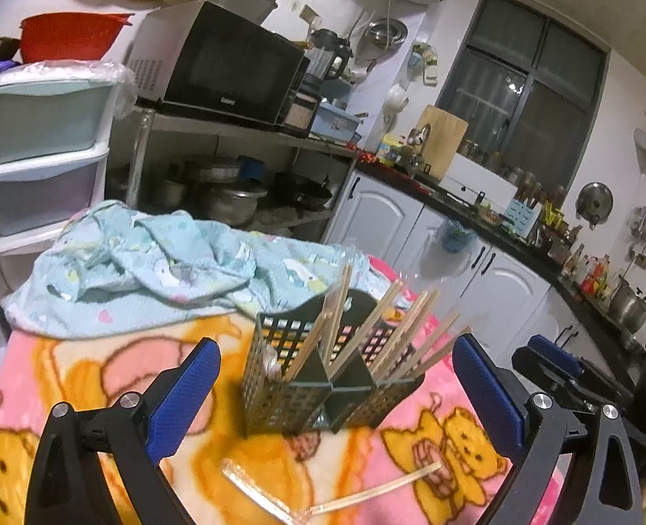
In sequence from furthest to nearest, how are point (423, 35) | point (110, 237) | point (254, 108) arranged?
point (423, 35)
point (254, 108)
point (110, 237)

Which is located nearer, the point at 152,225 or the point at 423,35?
the point at 152,225

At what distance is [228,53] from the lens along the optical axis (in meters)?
0.516

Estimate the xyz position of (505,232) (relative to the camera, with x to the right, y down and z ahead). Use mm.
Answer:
(1086, -179, 1449)

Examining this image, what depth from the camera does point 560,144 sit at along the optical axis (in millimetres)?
1364

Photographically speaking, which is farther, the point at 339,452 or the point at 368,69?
the point at 368,69

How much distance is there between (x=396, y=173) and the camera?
4.581 feet

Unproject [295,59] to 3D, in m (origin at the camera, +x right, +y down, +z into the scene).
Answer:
(-0.086, -0.596, 0.683)

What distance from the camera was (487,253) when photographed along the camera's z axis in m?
1.267

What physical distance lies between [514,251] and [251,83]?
1.342m

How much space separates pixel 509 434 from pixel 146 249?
0.475 meters

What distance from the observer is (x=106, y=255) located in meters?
0.335

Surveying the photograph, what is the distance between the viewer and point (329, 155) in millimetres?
1515

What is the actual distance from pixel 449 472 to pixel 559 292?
1222mm

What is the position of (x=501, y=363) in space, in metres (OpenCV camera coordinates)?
(0.997, 0.569, 1.308)

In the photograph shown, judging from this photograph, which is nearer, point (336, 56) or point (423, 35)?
point (336, 56)

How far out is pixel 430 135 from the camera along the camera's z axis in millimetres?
1698

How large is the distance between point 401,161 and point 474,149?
53.6cm

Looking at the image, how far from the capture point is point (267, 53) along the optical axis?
0.599m

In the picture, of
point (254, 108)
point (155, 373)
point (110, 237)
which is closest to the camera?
point (155, 373)

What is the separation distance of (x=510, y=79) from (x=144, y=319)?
244.9 cm

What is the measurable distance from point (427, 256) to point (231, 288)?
121.7 centimetres

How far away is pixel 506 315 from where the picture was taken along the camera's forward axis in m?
1.281
